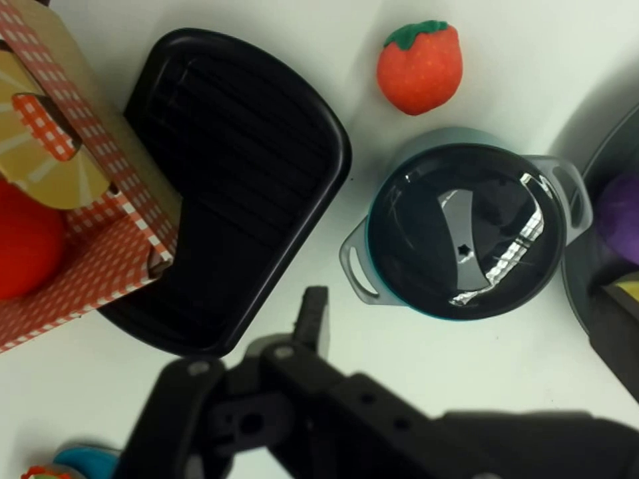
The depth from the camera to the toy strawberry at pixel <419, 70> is 28.7 cm.
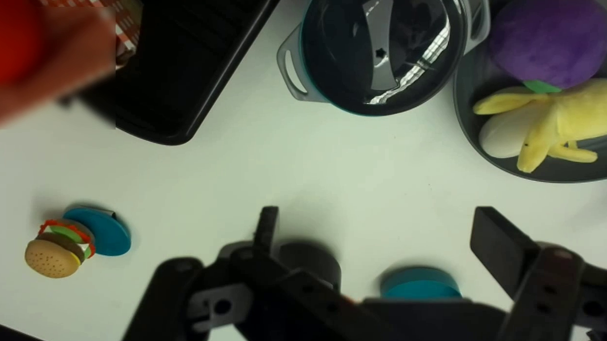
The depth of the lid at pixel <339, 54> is 25.7 cm.
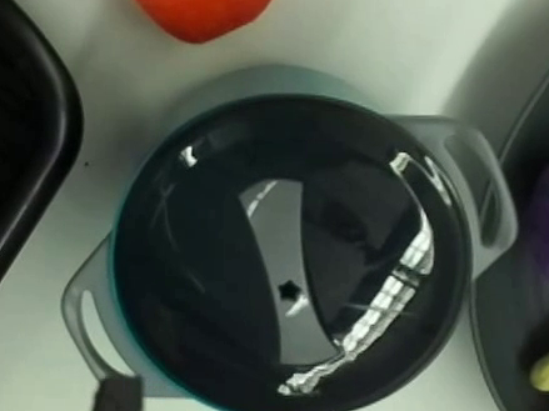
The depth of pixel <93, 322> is 30.6 cm.
